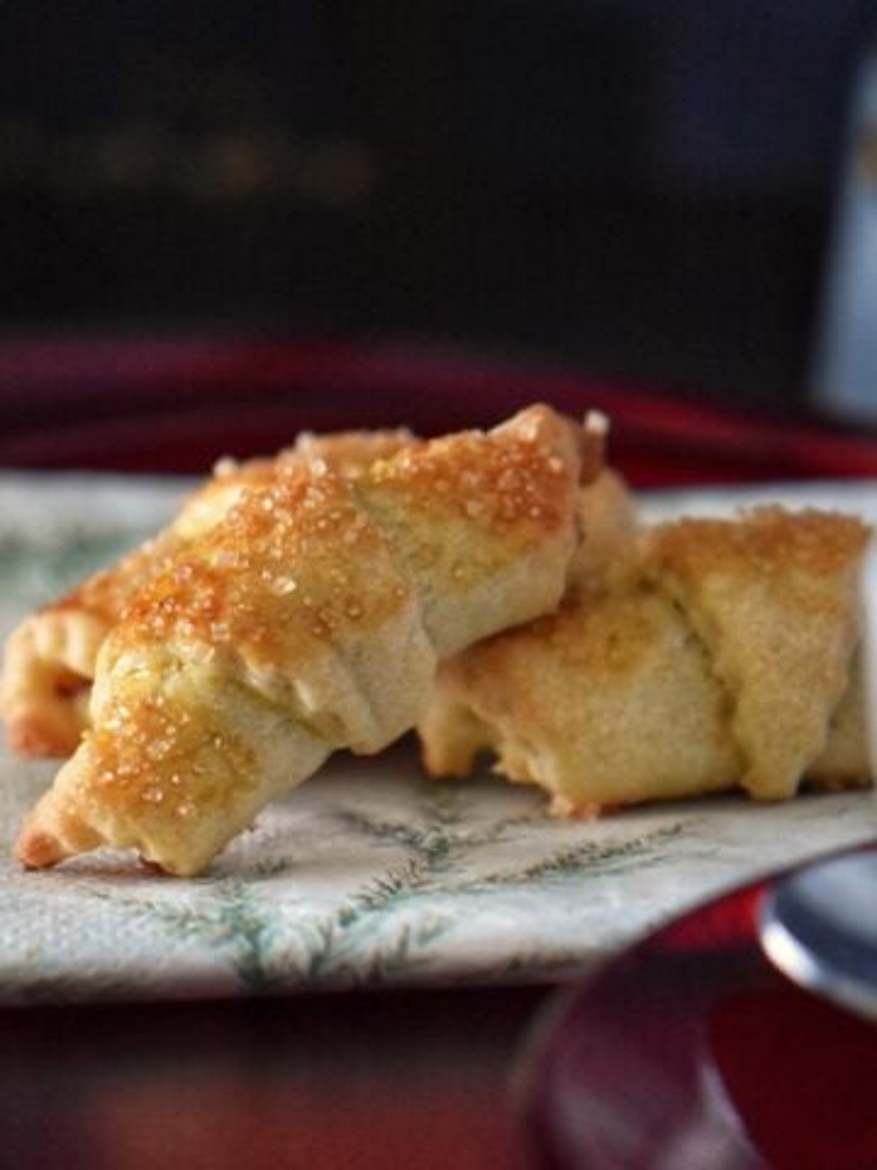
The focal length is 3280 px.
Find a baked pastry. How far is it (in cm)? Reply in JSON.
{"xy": [310, 632], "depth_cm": 31.6}
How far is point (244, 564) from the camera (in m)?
0.320
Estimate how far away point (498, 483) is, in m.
0.330
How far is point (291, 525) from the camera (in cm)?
32.2
